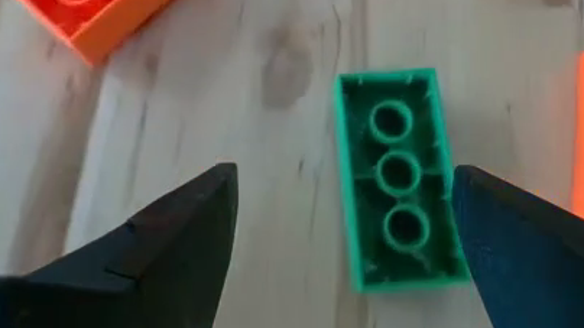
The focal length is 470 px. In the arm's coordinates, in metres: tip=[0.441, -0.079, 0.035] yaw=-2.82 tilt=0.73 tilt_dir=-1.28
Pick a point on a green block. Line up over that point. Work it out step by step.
Green block: at (396, 179)
Spot straight below the gripper: (342, 213)
Error right in the picture ≈ 0.017 m
Error up in the picture ≈ 0.010 m
Picture right, in the arm's axes = (cos(yaw), sin(yaw)) = (cos(-2.82), sin(-2.82)) = (-0.949, -0.316)
Picture up, in the arm's axes = (-sin(yaw), cos(yaw)) = (0.316, -0.949)
Move = error right · picture right + error up · picture up = 0.017 · (-0.949, -0.316) + 0.010 · (0.316, -0.949) = (-0.013, -0.015) m
New position = tip + move = (0.441, -0.079) + (-0.013, -0.015) = (0.428, -0.094) m
Length of the move = √((-0.013)² + (-0.015)²) = 0.01985 m
Lined up before moving (within 0.02 m)? 0.01985 < 0.02, so yes
